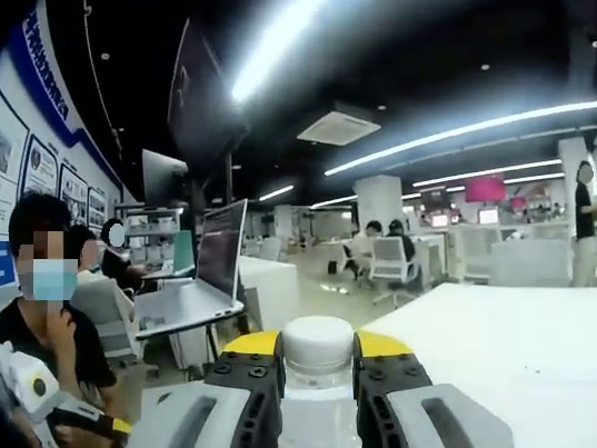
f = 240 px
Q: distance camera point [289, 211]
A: It's about 540.8 cm away.
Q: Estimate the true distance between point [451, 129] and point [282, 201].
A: It comes to 387.1 cm.
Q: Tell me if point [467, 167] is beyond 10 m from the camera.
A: Nope.
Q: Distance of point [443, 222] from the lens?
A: 319.0 cm.
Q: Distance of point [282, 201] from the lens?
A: 543.3 cm or so.
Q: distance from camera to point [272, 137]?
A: Depth: 381.2 cm.
